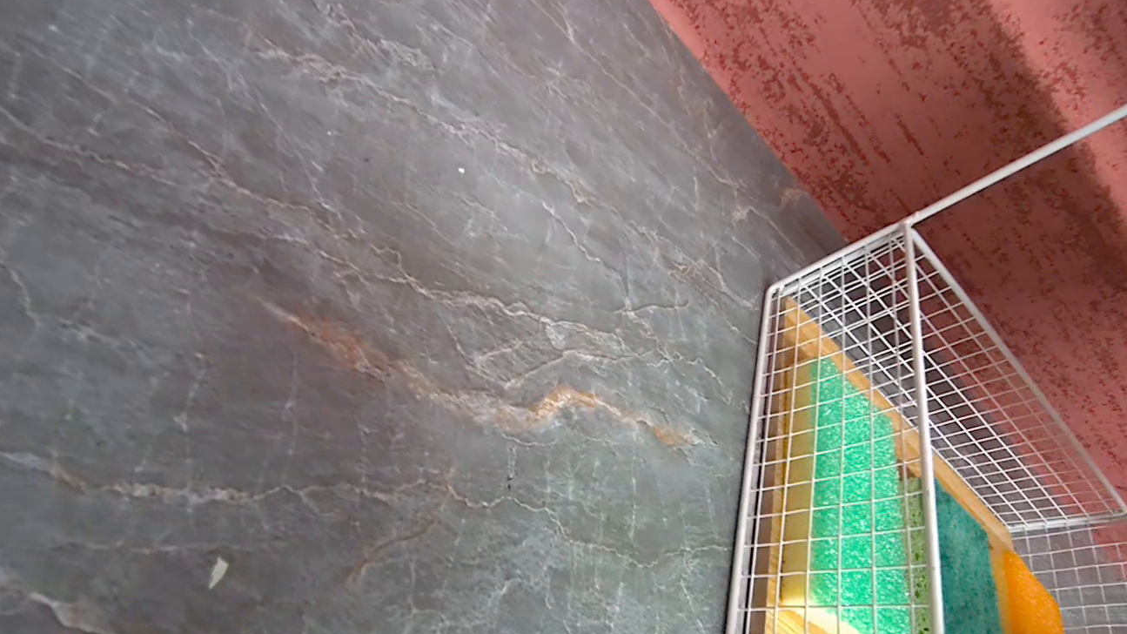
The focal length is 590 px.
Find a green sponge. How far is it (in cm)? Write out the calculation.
Position in the image: (859, 549)
Endpoints: (860, 391), (860, 632)
Apparent span = 632 - 391 = 241 px
True span: about 11.2 cm
Distance from the camera = focal length * true span / apparent span = 590 * 11.2 / 241 = 27.4 cm
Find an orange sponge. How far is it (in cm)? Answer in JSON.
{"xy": [1033, 624], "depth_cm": 36.8}
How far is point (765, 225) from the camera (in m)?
0.373
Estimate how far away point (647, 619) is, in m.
0.217
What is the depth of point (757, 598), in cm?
24.2
